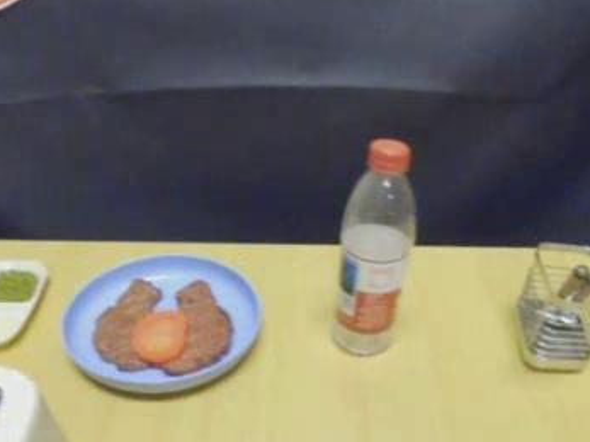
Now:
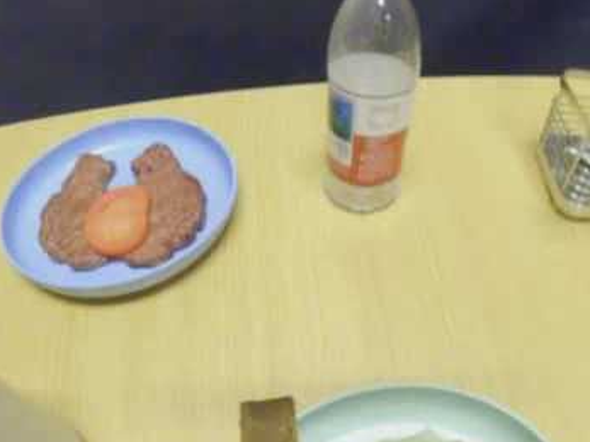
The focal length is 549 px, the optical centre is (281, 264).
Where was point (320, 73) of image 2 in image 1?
[335, 238]
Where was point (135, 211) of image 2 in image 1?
[175, 331]
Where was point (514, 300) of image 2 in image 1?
[474, 428]
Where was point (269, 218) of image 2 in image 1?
[282, 352]
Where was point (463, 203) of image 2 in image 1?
[444, 349]
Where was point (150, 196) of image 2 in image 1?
[188, 321]
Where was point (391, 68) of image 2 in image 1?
[392, 238]
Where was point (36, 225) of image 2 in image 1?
[91, 328]
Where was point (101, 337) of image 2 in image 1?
[133, 423]
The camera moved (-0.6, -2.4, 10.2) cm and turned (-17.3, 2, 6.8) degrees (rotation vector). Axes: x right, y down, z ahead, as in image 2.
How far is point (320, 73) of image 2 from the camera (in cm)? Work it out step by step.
Match in image 1: (335, 238)
Lens distortion: too large to triangulate
Estimated depth: about 68.8 cm
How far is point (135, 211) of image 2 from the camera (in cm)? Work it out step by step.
Match in image 1: (175, 331)
Lens distortion: too large to triangulate
Estimated depth: about 42.5 cm
